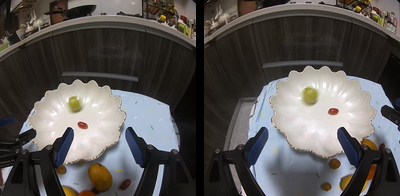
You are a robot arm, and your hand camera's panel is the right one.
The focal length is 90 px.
How far would I have to move to get from the blurred round green fruit at (x=310, y=95) to the scalloped white ceramic bowl at (x=361, y=96) in a straight line? (in inches) Number only. Answer: 6.5
The blurred round green fruit at (x=310, y=95): how wide? (in inches) Number only. Answer: 1.7
